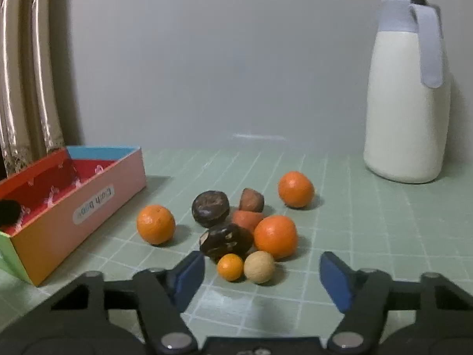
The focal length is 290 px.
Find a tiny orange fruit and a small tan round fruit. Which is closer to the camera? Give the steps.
Tiny orange fruit: pixel (154, 221), depth: about 25.6 cm
Small tan round fruit: pixel (260, 264), depth: about 21.3 cm
Comparison: 21.3 < 25.6
Closer: small tan round fruit
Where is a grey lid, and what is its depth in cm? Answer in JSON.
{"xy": [403, 13], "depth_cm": 29.3}
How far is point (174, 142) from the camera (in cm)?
61.3
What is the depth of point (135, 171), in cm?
36.6
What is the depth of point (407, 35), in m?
0.299
